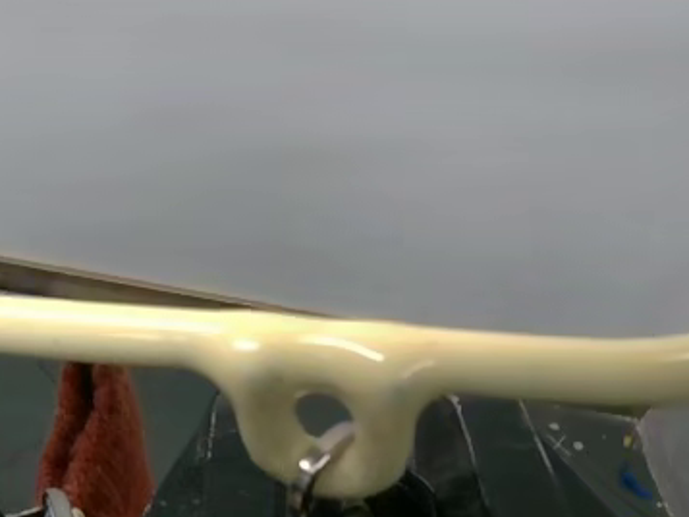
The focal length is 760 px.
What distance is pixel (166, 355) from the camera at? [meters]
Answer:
0.062 m
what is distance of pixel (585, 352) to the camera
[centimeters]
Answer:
6.6 cm
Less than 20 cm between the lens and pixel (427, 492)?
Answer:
Yes
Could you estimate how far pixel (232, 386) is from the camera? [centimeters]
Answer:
6.3 cm
